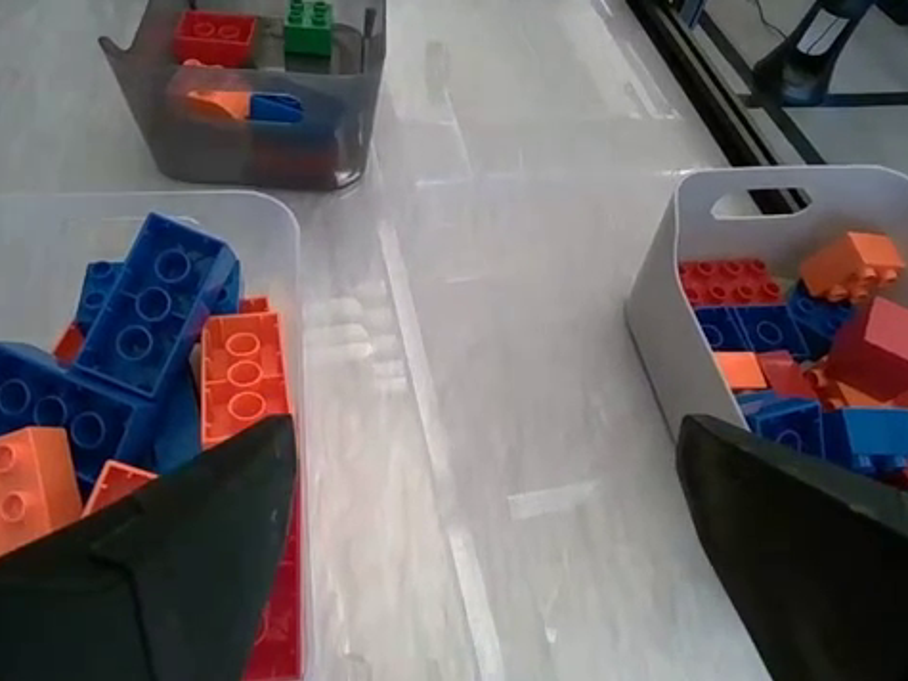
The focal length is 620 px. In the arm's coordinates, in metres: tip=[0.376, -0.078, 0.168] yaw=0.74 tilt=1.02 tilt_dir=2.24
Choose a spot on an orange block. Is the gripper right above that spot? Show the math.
Orange block: at (8, 477)
Spot straight below the gripper: (404, 652)
Gap right in the image: about -0.134 m
Gap up in the image: about 0.034 m
Image right, in the arm's axes = (cos(yaw), sin(yaw)) = (cos(0.74), sin(0.74)) = (0.738, 0.674)
Image up, in the arm's axes = (-sin(yaw), cos(yaw)) = (-0.674, 0.738)
Move = gap right * image right + gap up * image up = -0.134 * (0.738, 0.674) + 0.034 * (-0.674, 0.738) = (-0.122, -0.065) m
New position = tip + move = (0.376, -0.078) + (-0.122, -0.065) = (0.254, -0.143) m
Length of the move = sqrt((-0.122)^2 + (-0.065)^2) = 0.138 m
Lined up (within 0.02 m)? 0.138 >= 0.02, so no
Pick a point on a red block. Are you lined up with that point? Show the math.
Red block: at (887, 343)
Spot straight below the gripper: (404, 652)
Gap right in the image: about 0.204 m
Gap up in the image: about 0.114 m
Image right, in the arm's axes = (cos(yaw), sin(yaw)) = (cos(0.74), sin(0.74)) = (0.738, 0.674)
Image up, in the arm's axes = (-sin(yaw), cos(yaw)) = (-0.674, 0.738)
Move = gap right * image right + gap up * image up = 0.204 * (0.738, 0.674) + 0.114 * (-0.674, 0.738) = (0.074, 0.222) m
New position = tip + move = (0.376, -0.078) + (0.074, 0.222) = (0.450, 0.144) m
Length of the move = sqrt(0.074^2 + 0.222^2) = 0.234 m
Lined up (within 0.02 m)? 0.234 >= 0.02, so no
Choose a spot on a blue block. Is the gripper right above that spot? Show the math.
Blue block: at (178, 268)
Spot straight below the gripper: (404, 652)
Gap right in the image: about -0.098 m
Gap up in the image: about 0.118 m
Image right, in the arm's axes = (cos(yaw), sin(yaw)) = (cos(0.74), sin(0.74)) = (0.738, 0.674)
Image up, in the arm's axes = (-sin(yaw), cos(yaw)) = (-0.674, 0.738)
Move = gap right * image right + gap up * image up = -0.098 * (0.738, 0.674) + 0.118 * (-0.674, 0.738) = (-0.152, 0.021) m
New position = tip + move = (0.376, -0.078) + (-0.152, 0.021) = (0.224, -0.057) m
Length of the move = sqrt((-0.152)^2 + 0.021^2) = 0.153 m
Lined up (within 0.02 m)? 0.153 >= 0.02, so no
